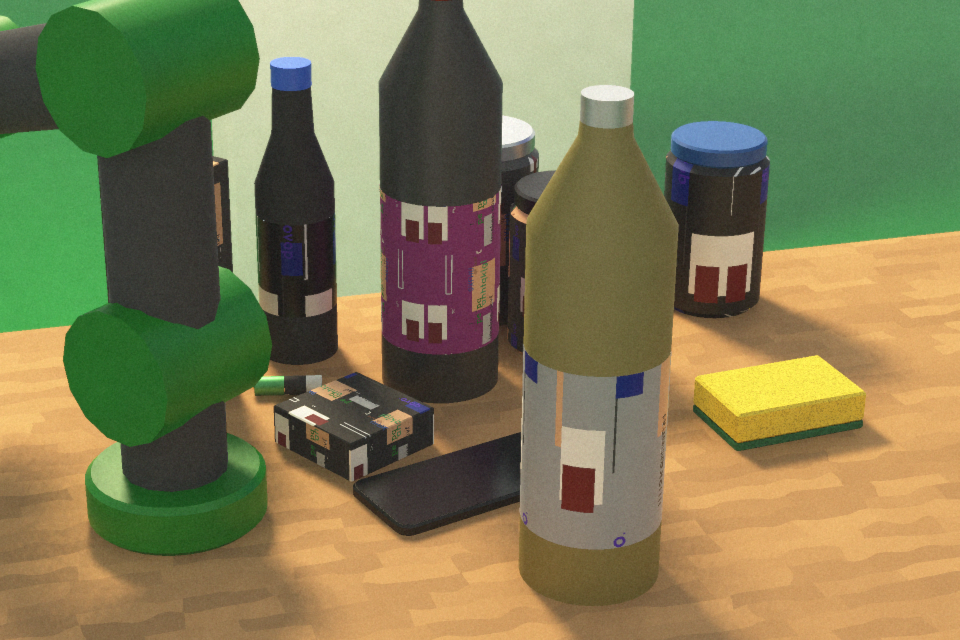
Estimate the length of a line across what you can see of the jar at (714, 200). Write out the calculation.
Actual size: about 15.9 cm
Edges: (706, 317), (721, 121)
Apparent size = sqrt((721 - 706)^2 + (317 - 121)^2) = 197 px
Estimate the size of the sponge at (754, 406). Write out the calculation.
Actual size: about 11.7 cm
Edges: (698, 416), (860, 389)
Apparent size = sqrt((860 - 698)^2 + (416 - 389)^2) = 164 px
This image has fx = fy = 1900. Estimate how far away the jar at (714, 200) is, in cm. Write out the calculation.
Distance = focal length * actual size / apparent size = 1900 * 15.9 / 197 = 153.4 cm
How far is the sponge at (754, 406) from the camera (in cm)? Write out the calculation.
Distance = focal length * actual size / apparent size = 1900 * 11.7 / 164 = 135.5 cm
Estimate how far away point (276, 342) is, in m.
1.455
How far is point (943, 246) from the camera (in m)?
1.695
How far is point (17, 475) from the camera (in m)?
1.296
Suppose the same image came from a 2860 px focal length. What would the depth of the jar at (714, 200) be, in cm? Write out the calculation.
Distance = focal length * actual size / apparent size = 2860 * 15.9 / 197 = 230.8 cm
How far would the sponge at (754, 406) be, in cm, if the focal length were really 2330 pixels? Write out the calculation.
Distance = focal length * actual size / apparent size = 2330 * 11.7 / 164 = 166.2 cm
